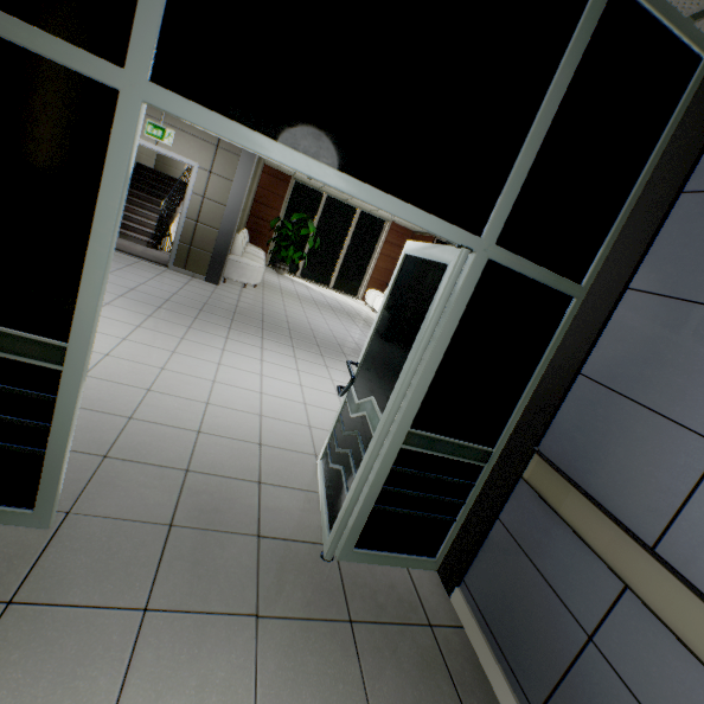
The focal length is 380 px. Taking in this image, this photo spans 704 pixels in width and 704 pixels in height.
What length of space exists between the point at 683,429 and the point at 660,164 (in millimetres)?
1348

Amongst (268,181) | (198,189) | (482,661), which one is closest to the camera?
(482,661)

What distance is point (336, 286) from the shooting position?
50.1 feet

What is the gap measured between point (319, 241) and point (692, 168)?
12.6m

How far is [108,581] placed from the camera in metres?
1.76

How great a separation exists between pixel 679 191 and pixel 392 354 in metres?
1.63

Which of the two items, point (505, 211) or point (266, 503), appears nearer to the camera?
point (505, 211)

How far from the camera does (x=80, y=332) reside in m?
1.62

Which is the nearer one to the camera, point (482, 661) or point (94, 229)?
point (94, 229)

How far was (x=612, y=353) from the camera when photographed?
1876 mm

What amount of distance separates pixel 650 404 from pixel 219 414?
310 centimetres

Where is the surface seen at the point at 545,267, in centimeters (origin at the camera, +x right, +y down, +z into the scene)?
(104, -46, 202)

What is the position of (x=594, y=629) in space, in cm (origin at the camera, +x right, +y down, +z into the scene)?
(104, 119, 160)

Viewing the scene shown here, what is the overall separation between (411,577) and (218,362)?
3.14m

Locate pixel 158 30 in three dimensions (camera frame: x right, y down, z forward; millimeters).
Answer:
(-684, -1138, 1351)

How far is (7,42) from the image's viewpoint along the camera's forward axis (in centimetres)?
130

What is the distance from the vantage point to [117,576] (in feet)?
5.91

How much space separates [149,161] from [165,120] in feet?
19.3

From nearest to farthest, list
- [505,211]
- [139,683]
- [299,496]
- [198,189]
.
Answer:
[139,683]
[505,211]
[299,496]
[198,189]

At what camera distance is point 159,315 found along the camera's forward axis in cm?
520

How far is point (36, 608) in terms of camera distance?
5.14 ft

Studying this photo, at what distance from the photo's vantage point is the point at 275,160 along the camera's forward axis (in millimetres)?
1558
